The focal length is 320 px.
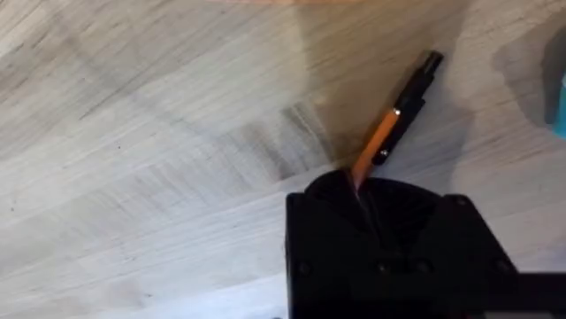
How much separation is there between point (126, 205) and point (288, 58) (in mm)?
158

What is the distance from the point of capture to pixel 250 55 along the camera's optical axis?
16.8cm

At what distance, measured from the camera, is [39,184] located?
0.23 metres

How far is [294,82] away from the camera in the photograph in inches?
6.89

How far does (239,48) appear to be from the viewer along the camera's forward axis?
166mm

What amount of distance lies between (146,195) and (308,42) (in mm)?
151

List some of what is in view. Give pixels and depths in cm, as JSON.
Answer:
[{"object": "orange pen", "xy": [379, 146], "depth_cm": 19.6}]

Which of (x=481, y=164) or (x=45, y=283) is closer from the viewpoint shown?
(x=481, y=164)

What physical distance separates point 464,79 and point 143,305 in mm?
320

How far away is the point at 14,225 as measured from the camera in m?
0.25

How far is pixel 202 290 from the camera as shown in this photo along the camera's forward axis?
0.29 m

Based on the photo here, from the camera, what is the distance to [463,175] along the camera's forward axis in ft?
0.67

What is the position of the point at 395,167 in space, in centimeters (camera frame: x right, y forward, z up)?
(7.2, 20.3, -0.3)

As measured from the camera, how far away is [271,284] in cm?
27.8

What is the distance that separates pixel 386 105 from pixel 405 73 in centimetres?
2.0

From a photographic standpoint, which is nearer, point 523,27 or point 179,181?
point 523,27

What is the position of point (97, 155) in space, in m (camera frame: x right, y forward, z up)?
(-0.119, 0.210, 0.005)

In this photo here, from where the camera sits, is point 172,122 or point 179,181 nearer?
point 172,122
